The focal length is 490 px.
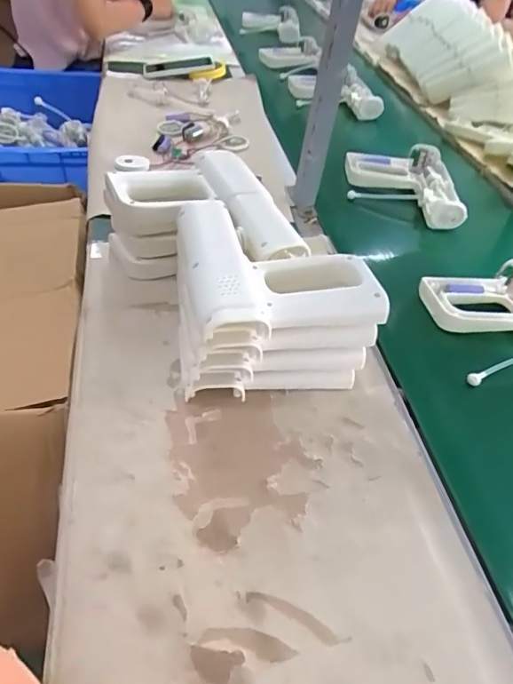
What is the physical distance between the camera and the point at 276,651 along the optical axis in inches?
14.25

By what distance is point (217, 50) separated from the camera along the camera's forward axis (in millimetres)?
1427

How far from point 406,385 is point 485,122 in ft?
2.33

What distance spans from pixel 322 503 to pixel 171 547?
13.7cm

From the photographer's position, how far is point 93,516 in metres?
0.42

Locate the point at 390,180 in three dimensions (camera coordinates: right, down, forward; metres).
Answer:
(0.250, -0.299, 0.915)

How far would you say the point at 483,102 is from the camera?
1090mm

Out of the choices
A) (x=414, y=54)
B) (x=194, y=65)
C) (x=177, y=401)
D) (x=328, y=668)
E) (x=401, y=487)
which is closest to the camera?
(x=328, y=668)

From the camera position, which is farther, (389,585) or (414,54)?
(414,54)

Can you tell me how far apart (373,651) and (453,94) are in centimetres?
121.8

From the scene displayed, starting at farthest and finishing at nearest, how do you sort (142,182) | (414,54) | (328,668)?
(414,54) → (142,182) → (328,668)

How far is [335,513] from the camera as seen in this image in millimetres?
436

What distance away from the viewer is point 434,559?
41.3 centimetres

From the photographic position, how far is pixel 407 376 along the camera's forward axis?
677 millimetres

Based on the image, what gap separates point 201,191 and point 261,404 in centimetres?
26.8

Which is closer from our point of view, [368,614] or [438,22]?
[368,614]

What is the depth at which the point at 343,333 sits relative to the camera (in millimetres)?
485

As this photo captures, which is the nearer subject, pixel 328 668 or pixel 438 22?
pixel 328 668

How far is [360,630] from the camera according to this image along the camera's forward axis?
0.37m

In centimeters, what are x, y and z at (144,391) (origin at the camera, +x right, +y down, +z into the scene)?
(-11.8, 5.2, 51.7)

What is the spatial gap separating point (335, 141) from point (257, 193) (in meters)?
0.74

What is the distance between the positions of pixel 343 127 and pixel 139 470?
1.02 meters

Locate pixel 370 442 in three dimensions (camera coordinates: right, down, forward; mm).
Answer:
(113, 99, 486)
